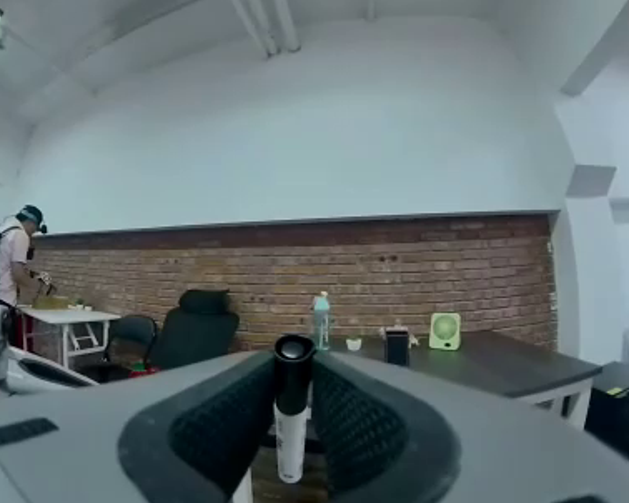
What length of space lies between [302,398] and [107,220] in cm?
233.5

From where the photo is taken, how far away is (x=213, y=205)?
60.32 inches

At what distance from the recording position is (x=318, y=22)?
63.10 inches

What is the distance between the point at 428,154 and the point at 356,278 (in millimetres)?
852

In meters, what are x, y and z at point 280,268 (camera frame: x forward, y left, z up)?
(1.557, 0.212, -0.110)

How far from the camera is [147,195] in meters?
1.639

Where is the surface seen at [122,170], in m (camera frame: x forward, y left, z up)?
(1.722, 1.619, 0.663)

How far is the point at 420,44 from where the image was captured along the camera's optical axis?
144.3 cm

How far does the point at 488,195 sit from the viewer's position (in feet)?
4.179

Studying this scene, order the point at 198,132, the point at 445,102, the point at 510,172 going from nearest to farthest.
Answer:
the point at 510,172 < the point at 445,102 < the point at 198,132

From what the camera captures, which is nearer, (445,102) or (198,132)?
(445,102)

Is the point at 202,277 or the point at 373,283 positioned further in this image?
the point at 202,277

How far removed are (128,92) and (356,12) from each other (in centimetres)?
227.8

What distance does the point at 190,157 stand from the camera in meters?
1.611

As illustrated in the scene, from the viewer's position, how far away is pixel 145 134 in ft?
5.672

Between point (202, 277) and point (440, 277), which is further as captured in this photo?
point (202, 277)

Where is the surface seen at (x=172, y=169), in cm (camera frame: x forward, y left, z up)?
(162.7, 104.6, 59.9)

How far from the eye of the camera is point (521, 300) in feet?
4.261

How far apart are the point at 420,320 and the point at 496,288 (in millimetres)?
509

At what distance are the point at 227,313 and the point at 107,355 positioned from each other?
112.7cm

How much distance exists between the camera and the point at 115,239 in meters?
1.814

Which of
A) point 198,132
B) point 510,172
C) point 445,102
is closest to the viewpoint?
point 510,172

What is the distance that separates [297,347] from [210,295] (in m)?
1.501
